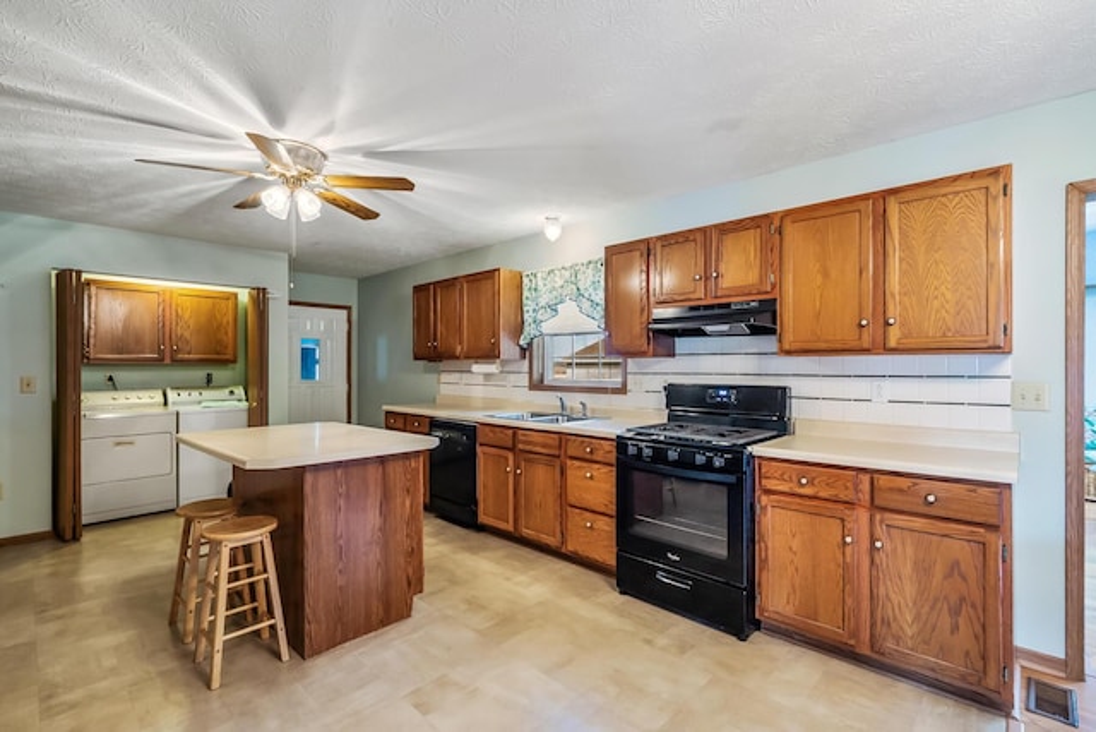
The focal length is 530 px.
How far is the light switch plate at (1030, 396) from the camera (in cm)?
225.4
